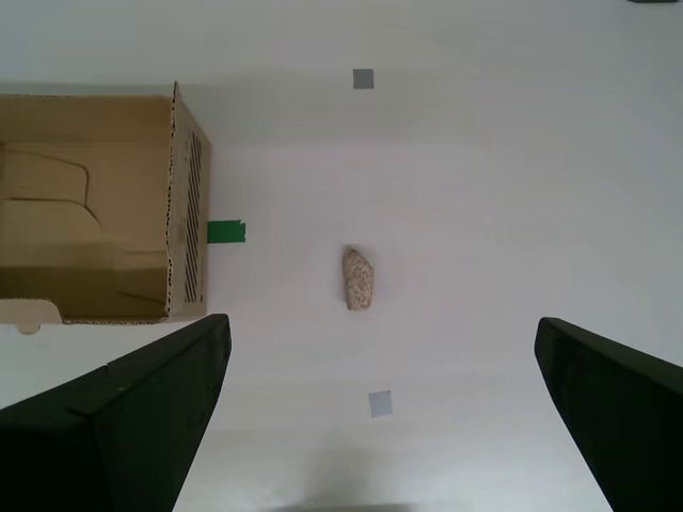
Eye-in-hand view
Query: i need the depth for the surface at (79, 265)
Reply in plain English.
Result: Somewhere near 44.1 centimeters.
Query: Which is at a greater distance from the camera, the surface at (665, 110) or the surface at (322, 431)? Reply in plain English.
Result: It would be the surface at (665, 110).
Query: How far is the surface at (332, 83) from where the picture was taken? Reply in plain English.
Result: Roughly 48.9 centimeters.
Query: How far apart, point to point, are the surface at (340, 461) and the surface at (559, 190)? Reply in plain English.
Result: My estimate is 39.0 centimeters.
